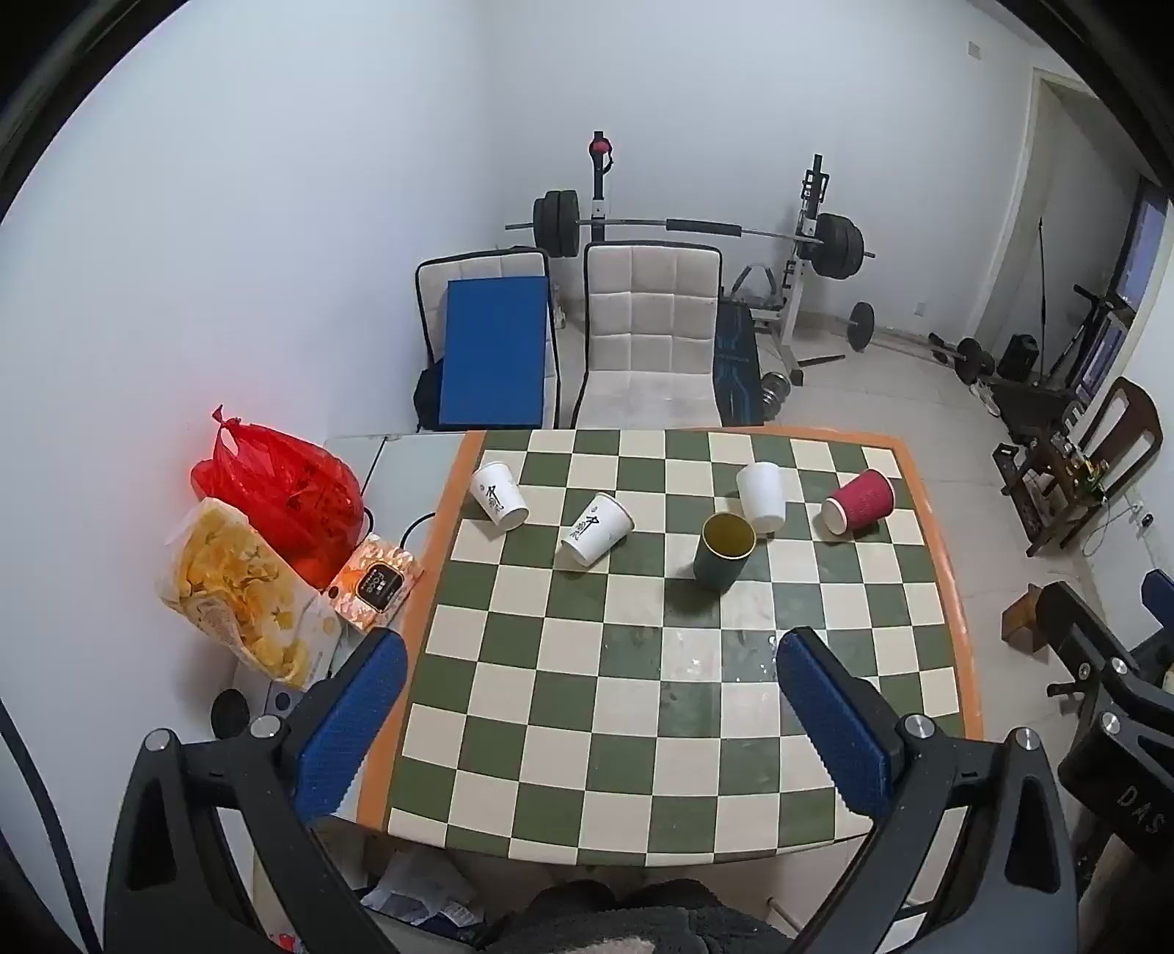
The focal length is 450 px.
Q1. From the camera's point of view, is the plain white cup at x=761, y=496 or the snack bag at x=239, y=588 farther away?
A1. The plain white cup.

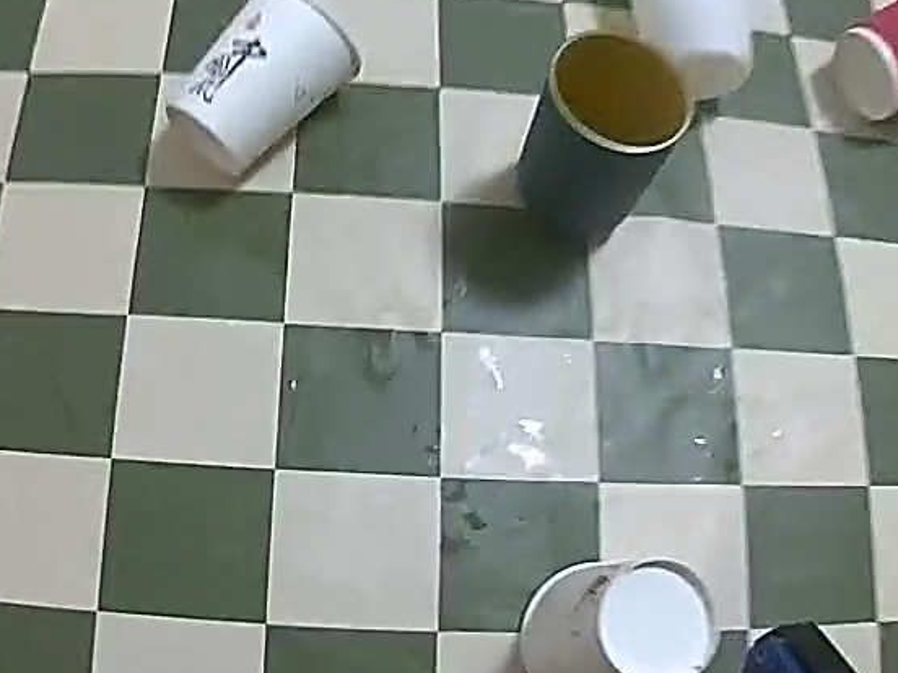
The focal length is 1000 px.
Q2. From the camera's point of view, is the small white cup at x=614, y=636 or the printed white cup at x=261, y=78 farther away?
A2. The printed white cup.

